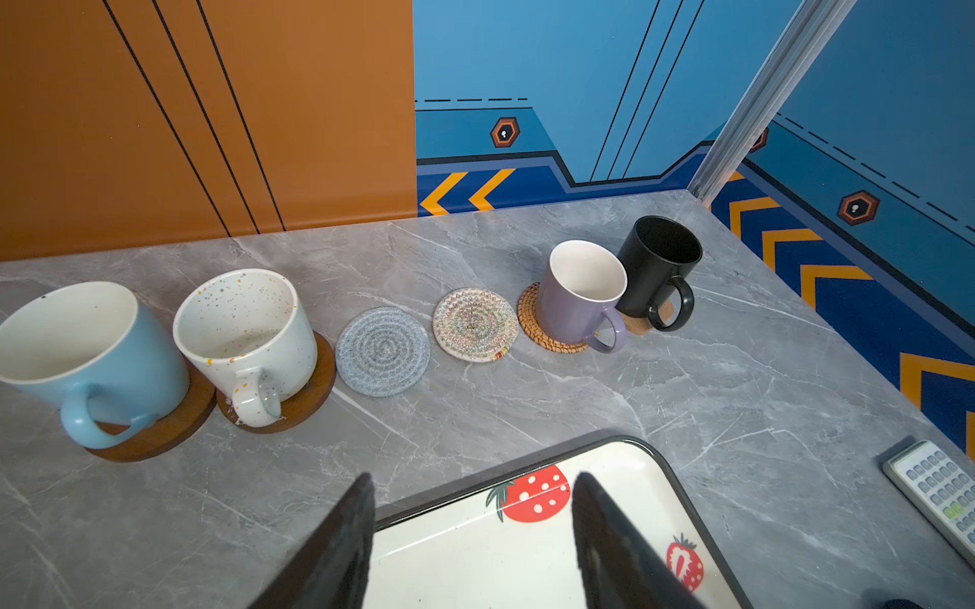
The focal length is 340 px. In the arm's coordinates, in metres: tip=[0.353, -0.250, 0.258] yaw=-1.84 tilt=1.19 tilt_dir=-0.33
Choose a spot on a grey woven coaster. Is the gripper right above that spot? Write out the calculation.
Grey woven coaster: at (384, 343)
Where the gripper would land: (432, 579)
Error right in the image ≈ -0.069 m
Error up in the image ≈ 0.200 m
Image right, in the arm's axes = (cos(yaw), sin(yaw)) = (cos(-1.84), sin(-1.84)) = (-0.266, -0.964)
Image up, in the arm's axes = (-sin(yaw), cos(yaw)) = (0.964, -0.266)
Move = error right * image right + error up * image up = -0.069 * (-0.266, -0.964) + 0.200 * (0.964, -0.266) = (0.211, 0.013) m
Target = tip + move = (0.353, -0.250) + (0.211, 0.013) = (0.564, -0.237) m
Length of the move = sqrt(0.211^2 + 0.013^2) = 0.211 m
Lined up (within 0.02 m)? 0.211 >= 0.02, so no
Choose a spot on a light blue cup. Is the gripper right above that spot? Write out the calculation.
Light blue cup: at (83, 318)
Where the gripper would land: (432, 579)
Error right in the image ≈ -0.294 m
Error up in the image ≈ 0.150 m
Image right, in the arm's axes = (cos(yaw), sin(yaw)) = (cos(-1.84), sin(-1.84)) = (-0.266, -0.964)
Image up, in the arm's axes = (-sin(yaw), cos(yaw)) = (0.964, -0.266)
Move = error right * image right + error up * image up = -0.294 * (-0.266, -0.964) + 0.150 * (0.964, -0.266) = (0.223, 0.244) m
Target = tip + move = (0.353, -0.250) + (0.223, 0.244) = (0.576, -0.006) m
Length of the move = sqrt(0.223^2 + 0.244^2) = 0.331 m
Lined up (within 0.02 m)? 0.331 >= 0.02, so no
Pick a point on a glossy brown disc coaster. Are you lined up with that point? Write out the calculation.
Glossy brown disc coaster: at (299, 407)
Where the gripper would land: (432, 579)
Error right in the image ≈ -0.138 m
Error up in the image ≈ 0.126 m
Image right, in the arm's axes = (cos(yaw), sin(yaw)) = (cos(-1.84), sin(-1.84)) = (-0.266, -0.964)
Image up, in the arm's axes = (-sin(yaw), cos(yaw)) = (0.964, -0.266)
Move = error right * image right + error up * image up = -0.138 * (-0.266, -0.964) + 0.126 * (0.964, -0.266) = (0.158, 0.100) m
Target = tip + move = (0.353, -0.250) + (0.158, 0.100) = (0.511, -0.150) m
Length of the move = sqrt(0.158^2 + 0.100^2) = 0.187 m
Lined up (within 0.02 m)? 0.187 >= 0.02, so no
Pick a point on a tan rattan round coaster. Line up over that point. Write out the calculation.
Tan rattan round coaster: at (526, 303)
Where the gripper would land: (432, 579)
Error right in the image ≈ 0.105 m
Error up in the image ≈ 0.272 m
Image right, in the arm's axes = (cos(yaw), sin(yaw)) = (cos(-1.84), sin(-1.84)) = (-0.266, -0.964)
Image up, in the arm's axes = (-sin(yaw), cos(yaw)) = (0.964, -0.266)
Move = error right * image right + error up * image up = 0.105 * (-0.266, -0.964) + 0.272 * (0.964, -0.266) = (0.234, -0.174) m
Target = tip + move = (0.353, -0.250) + (0.234, -0.174) = (0.587, -0.424) m
Length of the move = sqrt(0.234^2 + (-0.174)^2) = 0.292 m
Lined up before moving (within 0.02 m)? 0.292 >= 0.02, so no
